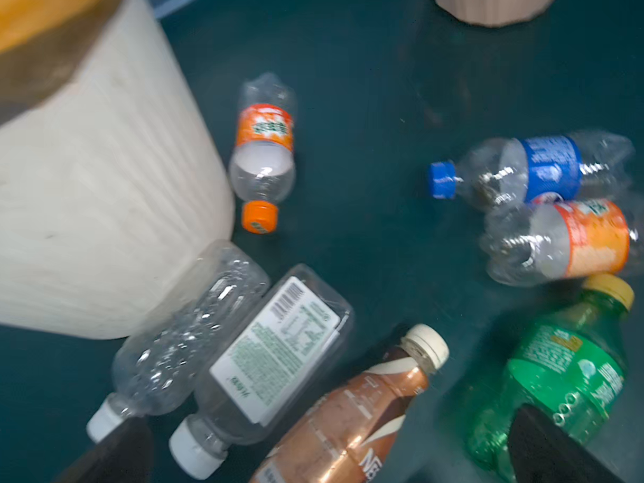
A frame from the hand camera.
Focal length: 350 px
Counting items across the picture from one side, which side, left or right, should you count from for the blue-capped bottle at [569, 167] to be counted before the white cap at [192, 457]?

right

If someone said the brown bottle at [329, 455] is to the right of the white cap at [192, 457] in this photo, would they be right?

yes

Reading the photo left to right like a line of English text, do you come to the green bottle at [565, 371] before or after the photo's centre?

after

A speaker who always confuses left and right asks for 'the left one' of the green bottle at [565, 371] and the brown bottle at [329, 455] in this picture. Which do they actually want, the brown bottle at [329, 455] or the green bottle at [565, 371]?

the green bottle

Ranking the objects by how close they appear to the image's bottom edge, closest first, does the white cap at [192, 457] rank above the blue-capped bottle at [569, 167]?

yes

